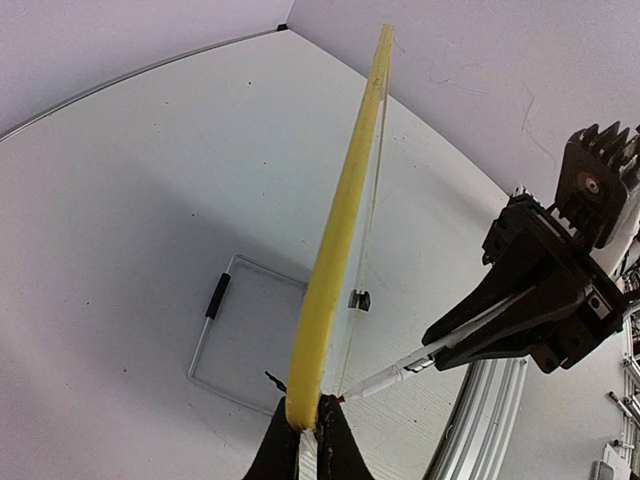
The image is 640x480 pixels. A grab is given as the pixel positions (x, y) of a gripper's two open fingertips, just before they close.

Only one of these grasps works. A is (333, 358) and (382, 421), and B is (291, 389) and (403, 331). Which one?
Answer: A

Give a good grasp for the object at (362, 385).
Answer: [[353, 358], [379, 410]]

